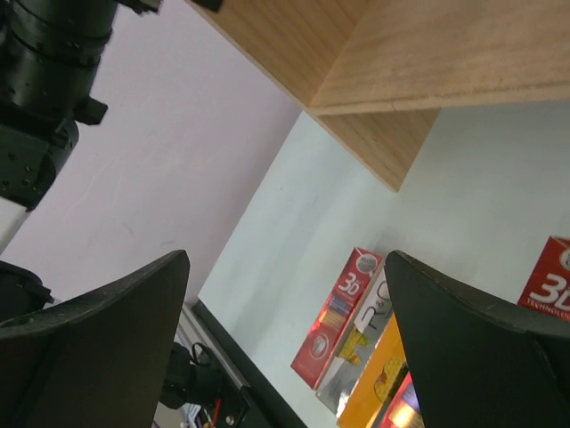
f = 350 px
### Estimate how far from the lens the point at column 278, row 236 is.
29.1 in

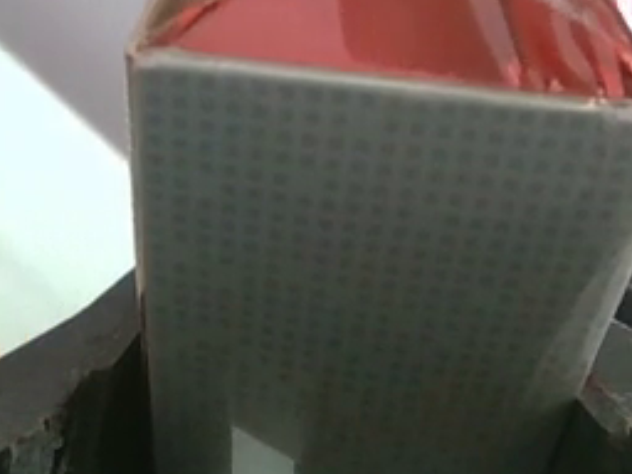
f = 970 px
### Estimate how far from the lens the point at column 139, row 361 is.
4.2 in

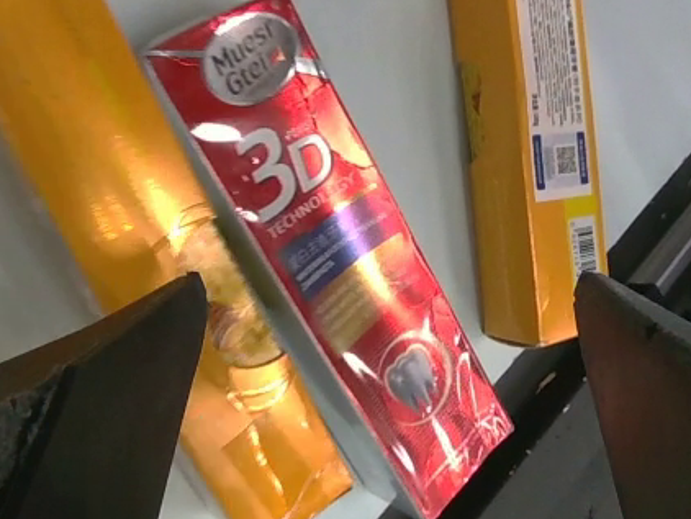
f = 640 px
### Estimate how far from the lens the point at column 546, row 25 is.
10.6 in

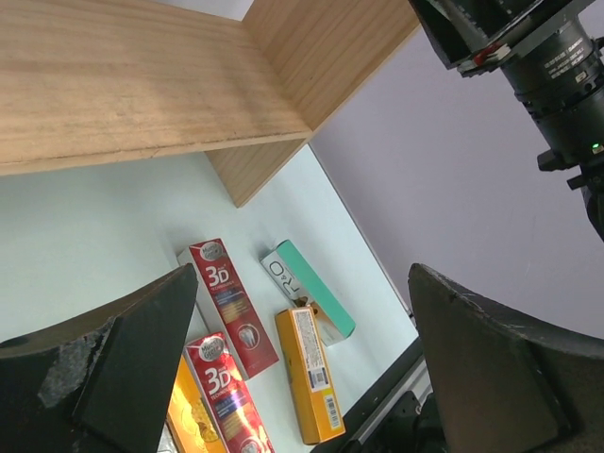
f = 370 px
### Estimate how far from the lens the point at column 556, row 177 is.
25.7 in

